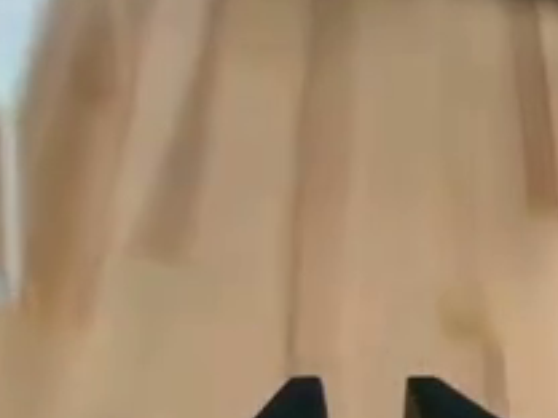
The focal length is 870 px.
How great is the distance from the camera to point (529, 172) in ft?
1.793

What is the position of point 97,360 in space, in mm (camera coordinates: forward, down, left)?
(417, 73, 86)

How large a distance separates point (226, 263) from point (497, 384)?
15.7 cm

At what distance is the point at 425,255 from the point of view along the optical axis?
493 millimetres

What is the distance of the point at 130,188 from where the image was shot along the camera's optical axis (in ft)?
1.560

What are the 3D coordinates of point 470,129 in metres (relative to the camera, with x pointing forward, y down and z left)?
(0.554, -0.049, -0.122)

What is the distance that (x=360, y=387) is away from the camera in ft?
1.438

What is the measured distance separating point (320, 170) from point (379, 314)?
0.096 meters

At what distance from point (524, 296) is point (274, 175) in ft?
0.518

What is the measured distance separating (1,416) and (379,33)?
0.344 metres

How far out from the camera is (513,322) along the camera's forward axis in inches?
18.87

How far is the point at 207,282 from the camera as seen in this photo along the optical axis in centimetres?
45.3

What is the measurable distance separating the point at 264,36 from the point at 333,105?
66mm

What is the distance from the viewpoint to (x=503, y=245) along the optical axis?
0.509 m

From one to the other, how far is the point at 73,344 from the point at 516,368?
232 mm

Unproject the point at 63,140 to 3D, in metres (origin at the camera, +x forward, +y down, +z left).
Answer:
(0.484, -0.037, 0.117)

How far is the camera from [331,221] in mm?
492

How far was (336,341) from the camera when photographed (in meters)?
0.449
